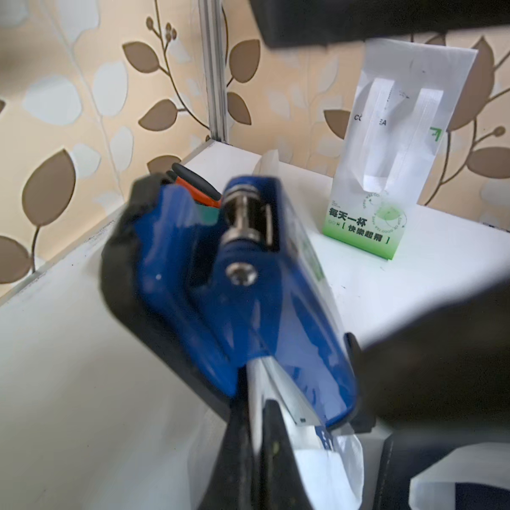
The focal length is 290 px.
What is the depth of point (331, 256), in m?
0.469
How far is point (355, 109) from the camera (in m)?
0.382
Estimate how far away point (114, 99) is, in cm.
48.3
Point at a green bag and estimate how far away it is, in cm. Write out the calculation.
Pixel: (393, 146)
Endpoints: (348, 123), (435, 157)
Apparent size = √((435 − 348)² + (157 − 123)²) = 93 px
Actual size ≈ 12.0 cm
Depth = focal length × actual size / apparent size = 290 × 12.0 / 93 = 37.4 cm
